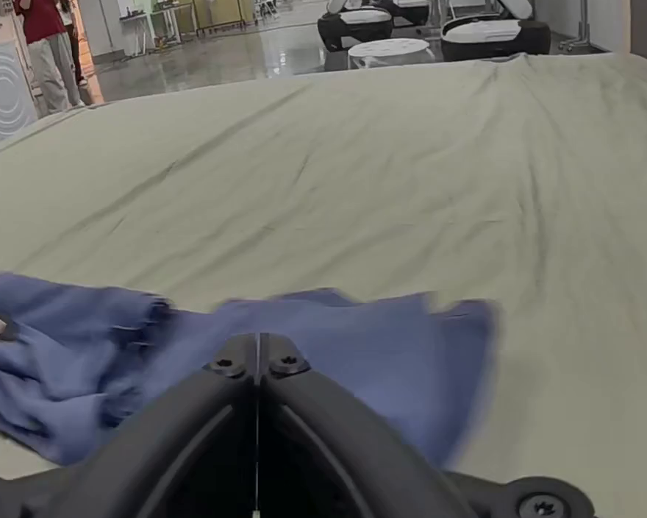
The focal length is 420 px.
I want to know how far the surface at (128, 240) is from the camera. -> It's roughly 473 mm from the lens.
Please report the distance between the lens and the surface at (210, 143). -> The camera is 715 mm from the surface at (210, 143).
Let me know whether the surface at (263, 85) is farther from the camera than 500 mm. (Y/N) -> Y
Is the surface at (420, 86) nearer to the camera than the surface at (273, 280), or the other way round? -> The surface at (273, 280) is closest.
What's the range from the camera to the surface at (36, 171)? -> That's 732 mm.
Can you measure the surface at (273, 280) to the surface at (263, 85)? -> Approximately 827 mm.
